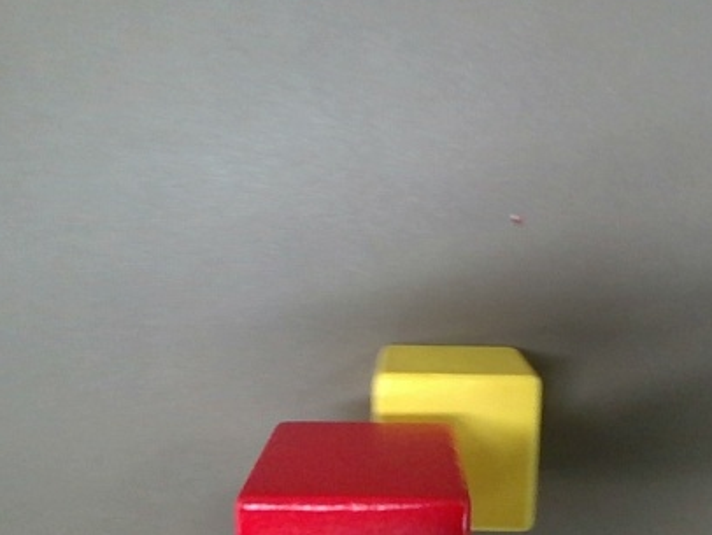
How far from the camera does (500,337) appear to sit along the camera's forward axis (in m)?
0.228

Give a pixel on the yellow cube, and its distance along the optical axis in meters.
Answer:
(469, 427), 0.192 meters

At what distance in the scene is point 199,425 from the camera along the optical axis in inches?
9.42

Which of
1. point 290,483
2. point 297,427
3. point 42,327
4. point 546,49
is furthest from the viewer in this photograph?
point 42,327

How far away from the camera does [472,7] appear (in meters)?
0.222

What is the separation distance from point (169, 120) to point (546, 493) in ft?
0.594

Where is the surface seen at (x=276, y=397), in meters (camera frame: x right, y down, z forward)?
(-0.028, 0.045, 0.236)

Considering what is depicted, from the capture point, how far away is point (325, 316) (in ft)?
0.763

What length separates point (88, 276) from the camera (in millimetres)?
239

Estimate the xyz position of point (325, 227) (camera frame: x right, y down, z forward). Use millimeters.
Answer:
(-10, -13, 230)

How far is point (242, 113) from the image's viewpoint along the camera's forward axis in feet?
0.755

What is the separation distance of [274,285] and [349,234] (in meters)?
0.031

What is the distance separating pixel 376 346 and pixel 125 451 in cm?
9.8

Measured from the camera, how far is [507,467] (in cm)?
19.2

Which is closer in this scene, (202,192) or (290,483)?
(290,483)

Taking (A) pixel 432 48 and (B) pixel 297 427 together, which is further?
(A) pixel 432 48

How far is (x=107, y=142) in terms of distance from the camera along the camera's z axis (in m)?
0.235

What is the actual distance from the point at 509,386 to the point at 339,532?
0.236 feet
